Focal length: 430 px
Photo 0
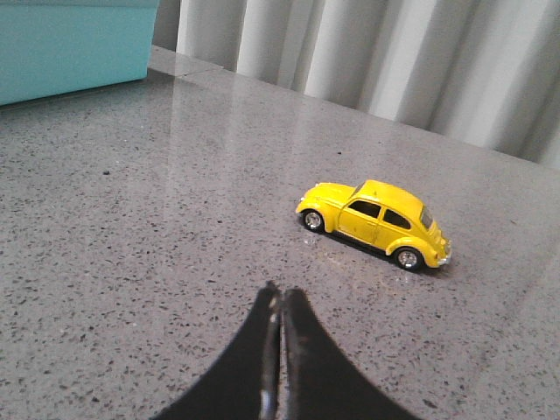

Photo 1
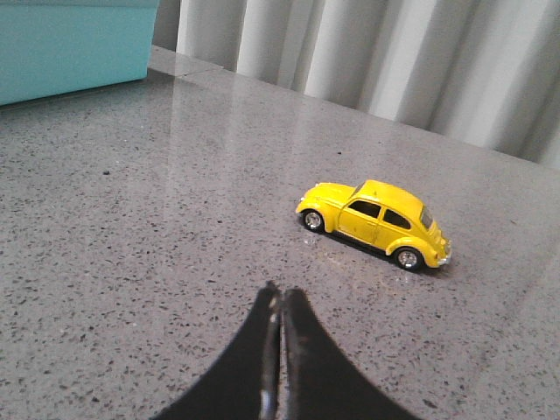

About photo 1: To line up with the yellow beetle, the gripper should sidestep right.
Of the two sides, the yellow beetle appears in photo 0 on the right.
